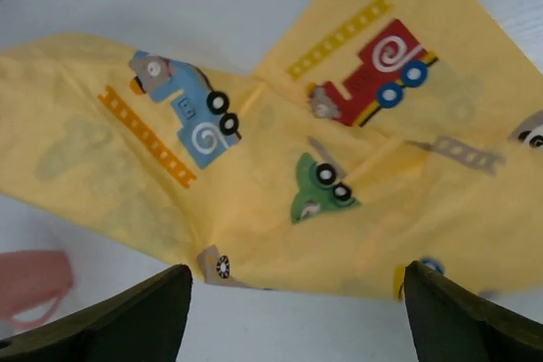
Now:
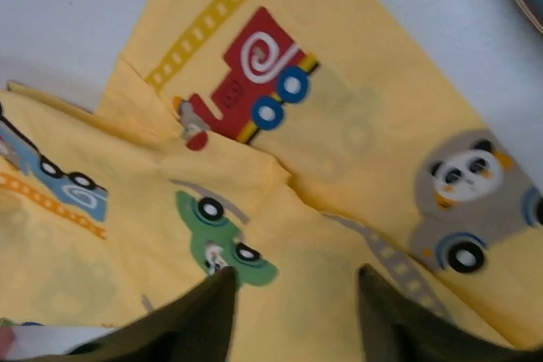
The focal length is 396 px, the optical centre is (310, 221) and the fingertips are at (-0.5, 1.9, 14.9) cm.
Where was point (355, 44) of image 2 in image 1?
[468, 46]
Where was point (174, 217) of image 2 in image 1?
[287, 174]
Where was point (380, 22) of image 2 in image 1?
[490, 31]
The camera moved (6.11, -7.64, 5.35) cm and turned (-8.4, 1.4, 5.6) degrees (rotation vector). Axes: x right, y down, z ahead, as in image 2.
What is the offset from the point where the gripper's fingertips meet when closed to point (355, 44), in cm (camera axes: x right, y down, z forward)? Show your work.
In image 1: (468, 46)
Lens distortion: small
With the camera's turn undone = (468, 46) rotated by (8.4, -1.4, -5.6) degrees = (448, -42)
Shift in x = 448 - 355 = 93 px
Pixels from centre = 448 - 310 = 138 px
Depth = (focal length · move right - pixels from centre · move ahead) / shift = (396 · 6.11 - 138 · 5.35) / 93 = (2419.56 - 738.3) / 93 = 1681.26 / 93 = 18.1 cm
Right of the camera = (x - centre x) · depth / focal length = (355 - 310) · 18.1 / 396 = 2.1 cm
Down from the camera = (y - centre y) · depth / focal length = (44 - 221) · 18.1 / 396 = -8.1 cm
From the fingertips = (right, down, depth) - fingertips = (2.1, -8.1, 18.1) - (-0.5, 1.9, 14.9) = (2.6, -10.0, 3.2) cm
Between the fingers? no
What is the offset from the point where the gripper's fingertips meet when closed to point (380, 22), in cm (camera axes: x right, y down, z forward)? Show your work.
In image 1: (490, 31)
Lens distortion: small
With the camera's turn undone = (490, 31) rotated by (8.4, -1.4, -5.6) degrees = (470, -62)
Shift in x = 470 - 380 = 90 px
Pixels from centre = 470 - 310 = 160 px
Depth = (focal length · move right - pixels from centre · move ahead) / shift = (396 · 6.11 - 160 · 5.35) / 90 = (2419.56 - 856) / 90 = 1563.56 / 90 = 17.4 cm
Right of the camera = (x - centre x) · depth / focal length = (380 - 310) · 17.4 / 396 = 3.1 cm
Down from the camera = (y - centre y) · depth / focal length = (22 - 221) · 17.4 / 396 = -8.7 cm
From the fingertips = (right, down, depth) - fingertips = (3.1, -8.7, 17.4) - (-0.5, 1.9, 14.9) = (3.6, -10.6, 2.5) cm
Between the fingers? no
